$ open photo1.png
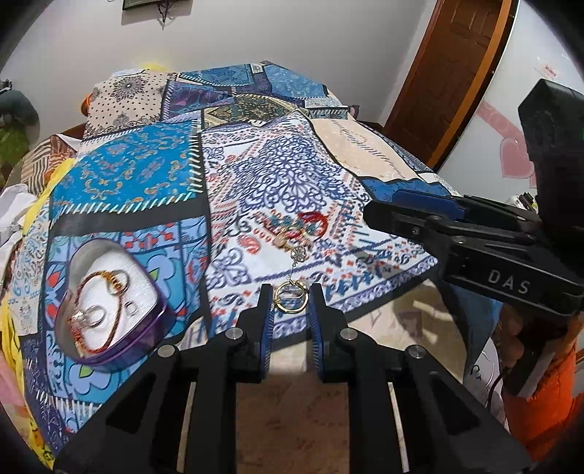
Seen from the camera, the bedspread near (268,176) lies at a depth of 19.7 cm.
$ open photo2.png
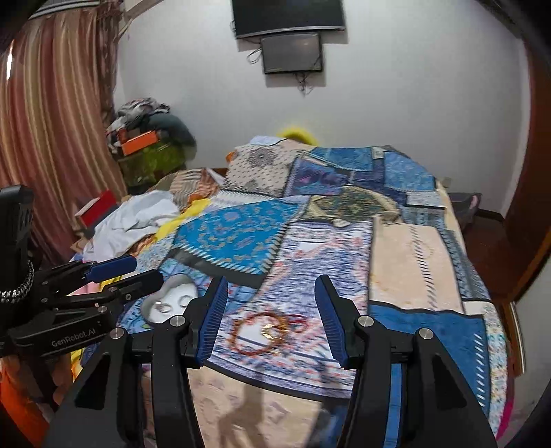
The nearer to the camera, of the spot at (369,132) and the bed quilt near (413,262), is the bed quilt near (413,262).
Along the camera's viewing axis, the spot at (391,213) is 43.4 cm out.
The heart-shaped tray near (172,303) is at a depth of 27.1 cm.
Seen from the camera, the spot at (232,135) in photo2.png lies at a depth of 155.8 cm.
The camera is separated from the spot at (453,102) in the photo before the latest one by 118.6 cm.
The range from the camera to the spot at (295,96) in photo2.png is 125.3 cm.
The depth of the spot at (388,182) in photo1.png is 26.1 cm.
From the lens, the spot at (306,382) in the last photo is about 15.2 cm away.
